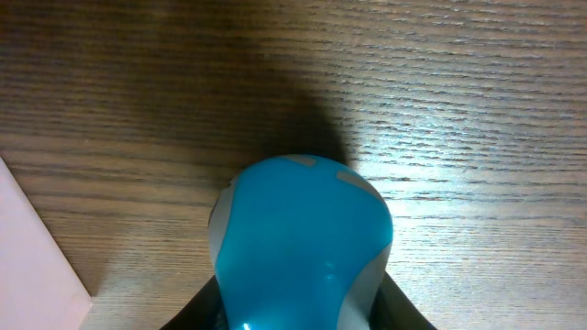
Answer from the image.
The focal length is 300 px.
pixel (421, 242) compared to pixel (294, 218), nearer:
Pixel (294, 218)
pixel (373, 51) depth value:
3.3 inches
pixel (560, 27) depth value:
3.2 inches
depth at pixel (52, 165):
4.2 inches
